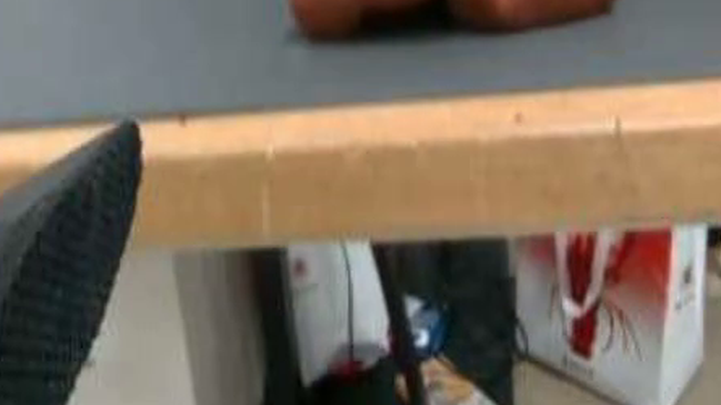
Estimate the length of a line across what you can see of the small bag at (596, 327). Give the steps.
Actual size ~ 33.8 cm
Edge pixels: (517, 330), (705, 323)
Size in pixels = sqrt((705 - 517)**2 + (330 - 323)**2) = 188 px
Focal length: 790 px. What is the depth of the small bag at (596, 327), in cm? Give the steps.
Distance from the camera = focal length * actual size / size in pixels = 790 * 33.8 / 188 = 142.0 cm
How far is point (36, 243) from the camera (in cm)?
9.0
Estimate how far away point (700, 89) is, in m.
0.238
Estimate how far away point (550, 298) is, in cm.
145.6
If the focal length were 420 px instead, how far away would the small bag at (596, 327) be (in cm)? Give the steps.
Distance from the camera = focal length * actual size / size in pixels = 420 * 33.8 / 188 = 75.5 cm
